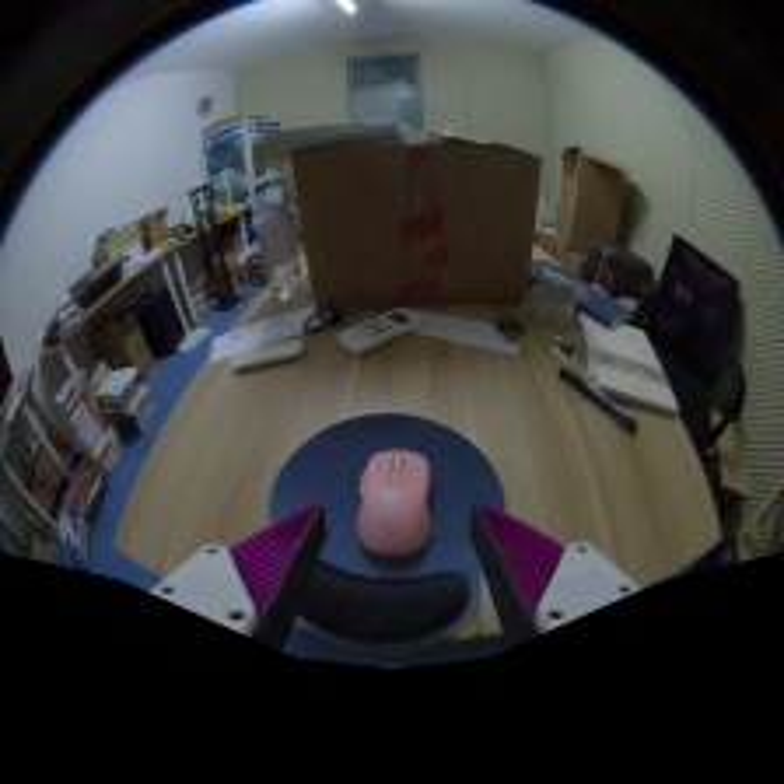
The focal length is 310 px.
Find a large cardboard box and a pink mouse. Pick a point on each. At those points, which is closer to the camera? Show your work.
Large cardboard box: at (449, 222), depth: about 44.5 cm
Pink mouse: at (393, 519), depth: about 22.9 cm
Compare the depths: 22.9 < 44.5
Closer: pink mouse
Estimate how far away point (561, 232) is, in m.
1.823
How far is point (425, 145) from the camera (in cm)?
35.4
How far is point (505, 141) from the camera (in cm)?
248.0
